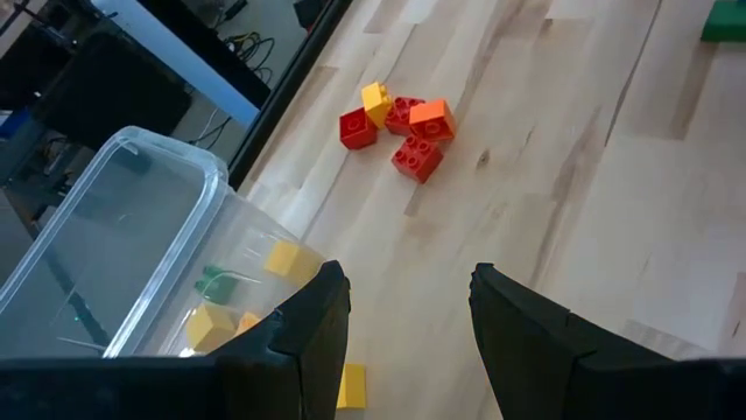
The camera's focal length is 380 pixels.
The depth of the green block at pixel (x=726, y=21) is 10.2 inches.
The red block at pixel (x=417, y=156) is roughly 1.4 inches across.
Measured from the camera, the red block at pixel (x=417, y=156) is 12.9 inches away.
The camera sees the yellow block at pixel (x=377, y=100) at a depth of 14.3 inches.
